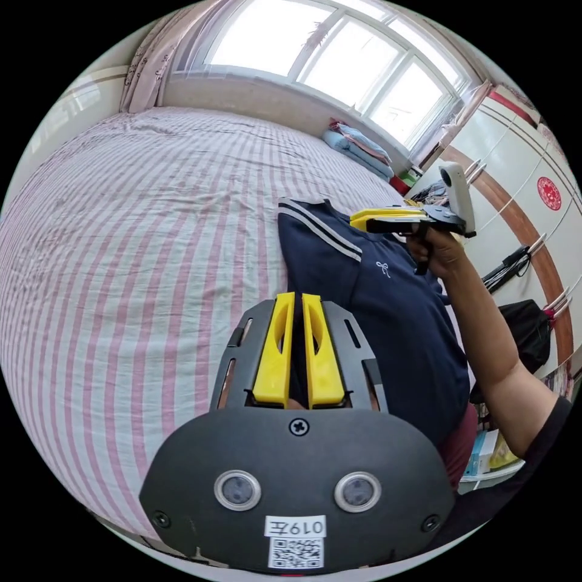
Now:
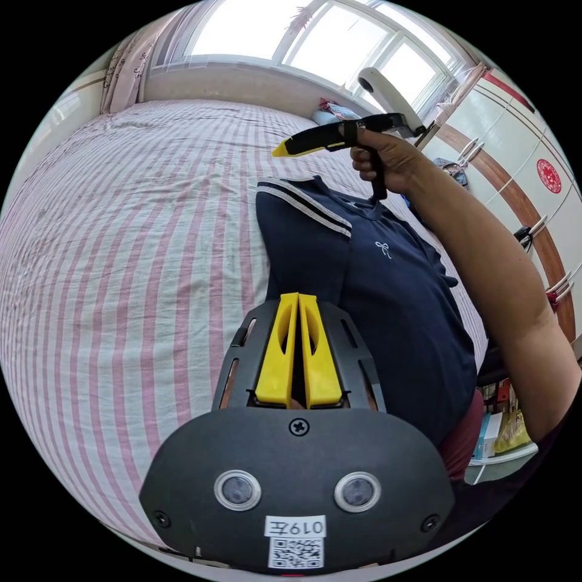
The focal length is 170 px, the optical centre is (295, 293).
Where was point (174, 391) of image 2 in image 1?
[194, 382]
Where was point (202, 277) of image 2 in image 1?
[225, 284]
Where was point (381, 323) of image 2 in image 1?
[379, 334]
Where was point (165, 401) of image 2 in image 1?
[184, 390]
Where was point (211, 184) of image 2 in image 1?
[231, 200]
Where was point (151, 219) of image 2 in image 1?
[177, 227]
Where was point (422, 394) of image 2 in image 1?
[417, 402]
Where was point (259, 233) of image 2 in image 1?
[276, 249]
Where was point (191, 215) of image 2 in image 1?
[214, 228]
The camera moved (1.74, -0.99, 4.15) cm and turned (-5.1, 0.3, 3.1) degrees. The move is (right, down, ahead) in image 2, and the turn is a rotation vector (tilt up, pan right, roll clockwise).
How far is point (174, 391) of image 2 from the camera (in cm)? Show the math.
In image 1: (194, 382)
Lens distortion: too large to triangulate
Estimated depth ≈ 15.9 cm
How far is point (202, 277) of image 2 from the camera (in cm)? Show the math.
In image 1: (225, 284)
Lens distortion: too large to triangulate
Estimated depth ≈ 23.6 cm
